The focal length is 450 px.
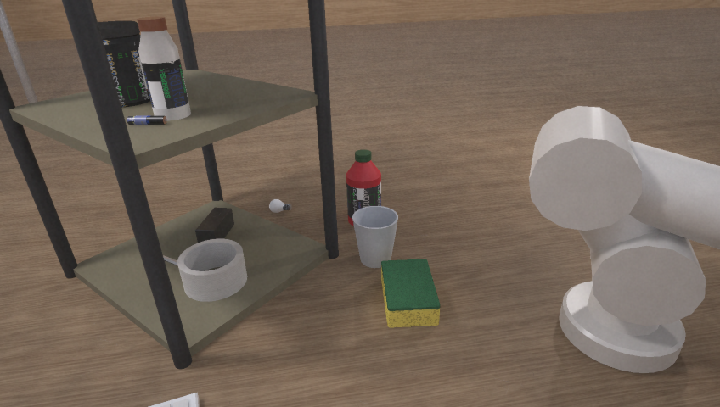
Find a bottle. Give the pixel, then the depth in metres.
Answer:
(362, 184), 0.815 metres

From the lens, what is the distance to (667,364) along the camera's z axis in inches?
21.44

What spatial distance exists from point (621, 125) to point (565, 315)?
0.829ft

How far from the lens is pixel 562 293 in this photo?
680mm

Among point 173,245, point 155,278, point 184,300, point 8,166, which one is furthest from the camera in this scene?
point 8,166

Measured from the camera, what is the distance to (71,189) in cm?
103.8

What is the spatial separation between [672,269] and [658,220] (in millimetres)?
55

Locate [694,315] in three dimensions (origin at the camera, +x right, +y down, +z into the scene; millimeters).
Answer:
(466, 157, 632)

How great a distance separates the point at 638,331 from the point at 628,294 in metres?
0.074

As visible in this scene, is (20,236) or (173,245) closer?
(173,245)

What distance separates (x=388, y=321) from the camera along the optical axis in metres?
0.620

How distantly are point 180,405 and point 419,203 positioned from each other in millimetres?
585

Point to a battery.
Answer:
(147, 120)

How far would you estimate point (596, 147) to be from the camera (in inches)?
17.96

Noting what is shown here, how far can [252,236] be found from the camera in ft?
2.665

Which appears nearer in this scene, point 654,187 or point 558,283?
point 654,187

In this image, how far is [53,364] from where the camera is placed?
584mm

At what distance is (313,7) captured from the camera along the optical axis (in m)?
0.586

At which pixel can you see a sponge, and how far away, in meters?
(409, 293), 0.632 meters

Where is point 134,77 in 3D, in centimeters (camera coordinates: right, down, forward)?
(-29.6, -16.6, 59.7)
